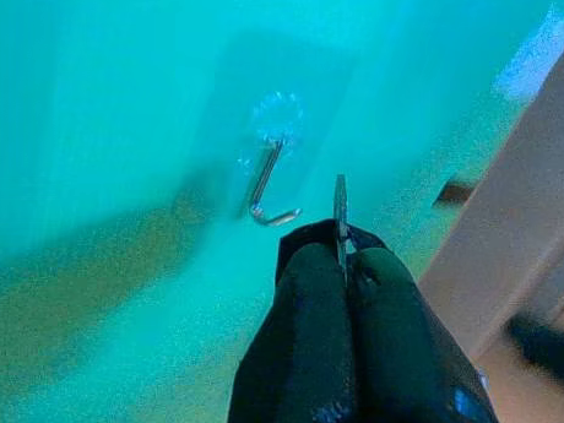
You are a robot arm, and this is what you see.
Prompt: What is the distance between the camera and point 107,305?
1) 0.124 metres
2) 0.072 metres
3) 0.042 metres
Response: 1

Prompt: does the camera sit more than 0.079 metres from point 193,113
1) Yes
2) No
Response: 1

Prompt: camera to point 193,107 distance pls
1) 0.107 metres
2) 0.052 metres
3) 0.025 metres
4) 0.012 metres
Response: 1

